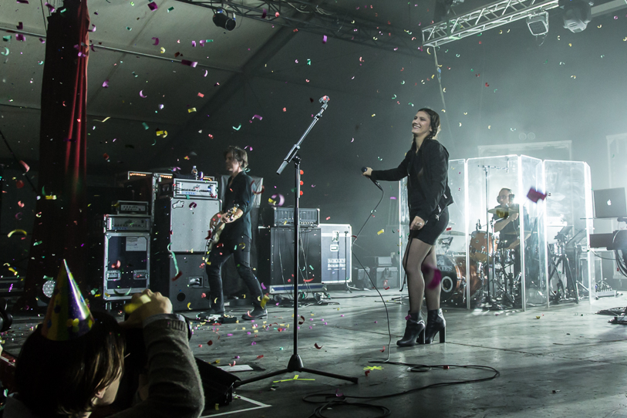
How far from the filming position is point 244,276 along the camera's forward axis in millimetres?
5635

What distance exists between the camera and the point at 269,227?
7.53 m

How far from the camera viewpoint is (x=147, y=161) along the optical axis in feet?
42.4

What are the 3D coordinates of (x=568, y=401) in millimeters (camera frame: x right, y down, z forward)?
(1064, 805, 2281)

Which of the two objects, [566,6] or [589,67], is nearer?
[566,6]

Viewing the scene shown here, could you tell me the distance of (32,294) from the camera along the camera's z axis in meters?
5.60

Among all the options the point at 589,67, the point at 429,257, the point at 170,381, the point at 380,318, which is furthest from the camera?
the point at 589,67

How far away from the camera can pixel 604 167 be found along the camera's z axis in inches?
449

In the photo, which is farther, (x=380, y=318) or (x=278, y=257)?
(x=278, y=257)

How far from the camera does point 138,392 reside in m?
1.03

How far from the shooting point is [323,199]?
1260cm

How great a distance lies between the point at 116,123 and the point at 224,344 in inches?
352

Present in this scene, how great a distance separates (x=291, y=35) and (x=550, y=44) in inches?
207

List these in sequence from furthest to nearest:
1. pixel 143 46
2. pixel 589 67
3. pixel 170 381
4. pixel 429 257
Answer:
pixel 589 67 → pixel 143 46 → pixel 429 257 → pixel 170 381

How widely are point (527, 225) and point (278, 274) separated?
136 inches

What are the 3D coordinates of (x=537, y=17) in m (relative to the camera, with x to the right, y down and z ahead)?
(3.50, -3.01, 8.63)

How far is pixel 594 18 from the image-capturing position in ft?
35.1

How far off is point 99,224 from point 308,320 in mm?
3272

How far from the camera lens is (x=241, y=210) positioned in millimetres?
5309

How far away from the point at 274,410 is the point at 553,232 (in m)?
7.65

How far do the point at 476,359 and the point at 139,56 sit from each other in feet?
27.4

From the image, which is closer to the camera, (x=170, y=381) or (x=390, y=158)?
(x=170, y=381)

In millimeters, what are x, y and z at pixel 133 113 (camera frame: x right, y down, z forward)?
(-3869, -2047, 11395)
